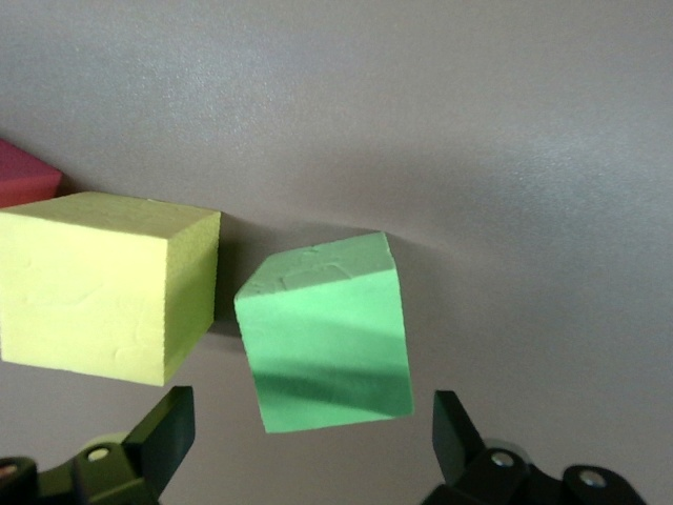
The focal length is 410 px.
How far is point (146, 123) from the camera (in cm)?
18.6
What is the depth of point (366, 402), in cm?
15.7
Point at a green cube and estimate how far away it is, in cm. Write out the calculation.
Position in the image: (327, 338)
Edge pixels: (246, 353), (403, 321)
Apparent span = sqrt((403 - 246)^2 + (353 - 321)^2) = 160 px
Physical span ≈ 5.9 cm
Distance = focal length * physical span / apparent span = 410 * 5.9 / 160 = 15.1 cm
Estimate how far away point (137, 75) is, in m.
0.180
